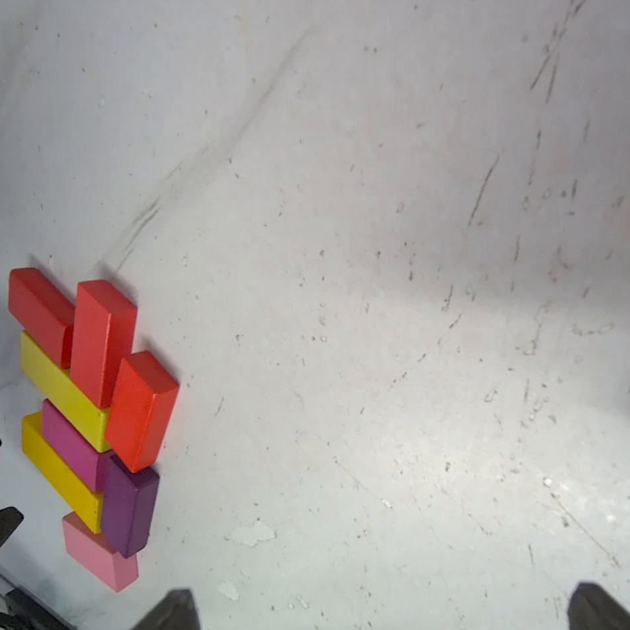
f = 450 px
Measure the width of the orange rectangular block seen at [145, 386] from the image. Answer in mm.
32 millimeters

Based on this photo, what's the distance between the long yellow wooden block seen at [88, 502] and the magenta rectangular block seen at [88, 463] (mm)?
31 millimeters

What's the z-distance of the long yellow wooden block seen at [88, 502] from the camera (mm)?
285 millimeters

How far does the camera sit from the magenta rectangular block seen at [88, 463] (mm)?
272 millimeters

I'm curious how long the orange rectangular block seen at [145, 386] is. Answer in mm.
62 millimeters

